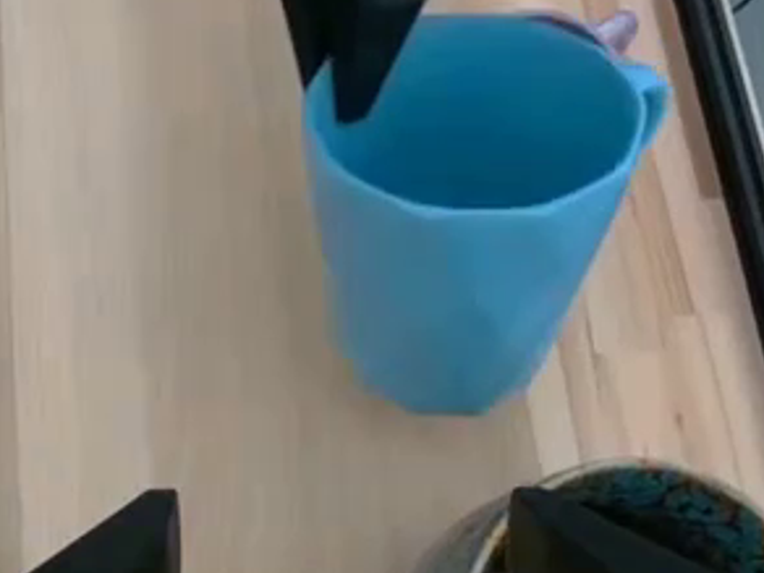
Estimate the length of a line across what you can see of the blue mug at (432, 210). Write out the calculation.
Real span ≈ 11.9 cm
Edge pixels: (356, 369), (527, 16)
Apparent span = √((527 − 356)² + (369 − 16)²) = 392 px
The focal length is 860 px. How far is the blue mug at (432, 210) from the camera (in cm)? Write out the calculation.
Distance = focal length × real span / apparent span = 860 × 11.9 / 392 = 26.1 cm
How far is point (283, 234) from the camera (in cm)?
34.1
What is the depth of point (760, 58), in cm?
163.3
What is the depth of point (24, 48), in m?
0.35
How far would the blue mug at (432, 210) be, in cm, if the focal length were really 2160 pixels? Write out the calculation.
Distance = focal length × real span / apparent span = 2160 × 11.9 / 392 = 65.6 cm
